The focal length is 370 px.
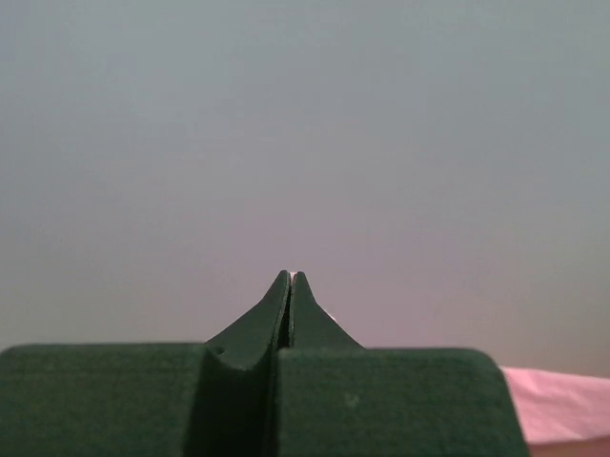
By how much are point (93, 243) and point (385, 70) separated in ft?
1.394

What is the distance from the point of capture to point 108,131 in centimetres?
42.4

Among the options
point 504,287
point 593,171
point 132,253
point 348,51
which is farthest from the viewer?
point 504,287

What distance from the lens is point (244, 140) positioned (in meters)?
0.451

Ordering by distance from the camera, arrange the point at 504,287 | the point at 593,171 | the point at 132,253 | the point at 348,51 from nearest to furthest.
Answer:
1. the point at 348,51
2. the point at 132,253
3. the point at 593,171
4. the point at 504,287

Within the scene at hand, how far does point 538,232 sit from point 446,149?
222 millimetres

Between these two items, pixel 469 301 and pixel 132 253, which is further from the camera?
pixel 469 301

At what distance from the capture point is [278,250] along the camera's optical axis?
52.4 cm

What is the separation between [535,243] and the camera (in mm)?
581

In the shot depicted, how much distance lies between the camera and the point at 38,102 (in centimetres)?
40.0

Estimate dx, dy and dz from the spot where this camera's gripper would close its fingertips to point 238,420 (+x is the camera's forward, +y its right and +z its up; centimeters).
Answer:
(-9.5, -0.4, -0.8)

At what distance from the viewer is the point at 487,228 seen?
0.558m

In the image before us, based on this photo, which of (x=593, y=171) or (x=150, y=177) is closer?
(x=150, y=177)

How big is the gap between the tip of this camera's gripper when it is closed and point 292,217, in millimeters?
359

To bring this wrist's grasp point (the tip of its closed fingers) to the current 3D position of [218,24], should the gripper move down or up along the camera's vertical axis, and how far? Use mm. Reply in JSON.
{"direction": "up", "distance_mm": 241}

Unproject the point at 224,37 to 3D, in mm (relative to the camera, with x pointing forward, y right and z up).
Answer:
(399, -90, 211)

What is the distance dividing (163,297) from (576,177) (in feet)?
2.043

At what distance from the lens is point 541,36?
451mm

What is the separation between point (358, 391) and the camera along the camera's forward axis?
3.1 cm

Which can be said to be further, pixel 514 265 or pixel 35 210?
pixel 514 265

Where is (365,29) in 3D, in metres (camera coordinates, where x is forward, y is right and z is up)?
(0.418, 0.066, 0.230)

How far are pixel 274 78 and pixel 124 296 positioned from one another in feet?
1.173

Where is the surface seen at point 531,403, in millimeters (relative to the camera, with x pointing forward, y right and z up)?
(709, 430, -327)

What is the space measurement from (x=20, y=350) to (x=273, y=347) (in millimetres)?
50

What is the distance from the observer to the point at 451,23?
0.428 m

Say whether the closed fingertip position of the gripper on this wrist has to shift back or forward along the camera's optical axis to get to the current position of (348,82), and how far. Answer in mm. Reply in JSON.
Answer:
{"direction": "forward", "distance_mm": 289}

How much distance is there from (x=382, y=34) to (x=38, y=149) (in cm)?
41.5
